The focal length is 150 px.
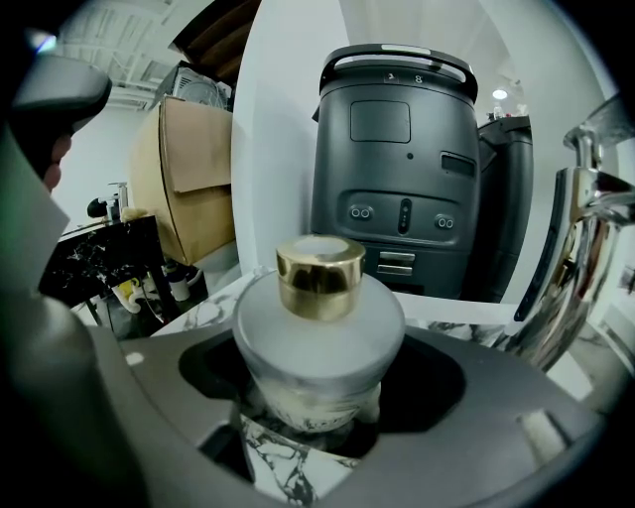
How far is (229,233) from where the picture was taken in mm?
484

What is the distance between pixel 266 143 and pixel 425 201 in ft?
1.60

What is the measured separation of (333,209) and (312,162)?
45.4 centimetres

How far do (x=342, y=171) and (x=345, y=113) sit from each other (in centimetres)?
16.6

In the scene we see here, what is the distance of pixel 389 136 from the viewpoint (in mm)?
306

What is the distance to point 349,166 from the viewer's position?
0.37 m

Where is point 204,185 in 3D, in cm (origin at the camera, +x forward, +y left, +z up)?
(33.1, 30.5, 17.6)

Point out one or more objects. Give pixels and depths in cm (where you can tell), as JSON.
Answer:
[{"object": "marble sink counter", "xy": [284, 475]}, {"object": "bottle", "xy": [319, 331], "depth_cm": 5.4}]

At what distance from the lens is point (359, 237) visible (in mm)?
407

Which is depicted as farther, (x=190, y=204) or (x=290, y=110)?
(x=290, y=110)

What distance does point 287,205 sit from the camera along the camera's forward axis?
58.1 centimetres

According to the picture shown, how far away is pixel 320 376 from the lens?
0.133 feet

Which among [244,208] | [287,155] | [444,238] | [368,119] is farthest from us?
[287,155]

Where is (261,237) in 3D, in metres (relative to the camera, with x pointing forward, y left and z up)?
(0.469, 0.184, 0.042)

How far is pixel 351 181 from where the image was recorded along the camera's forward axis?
0.38m

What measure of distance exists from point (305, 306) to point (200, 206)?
476 millimetres

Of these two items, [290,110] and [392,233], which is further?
[290,110]

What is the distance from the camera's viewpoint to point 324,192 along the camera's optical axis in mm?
437
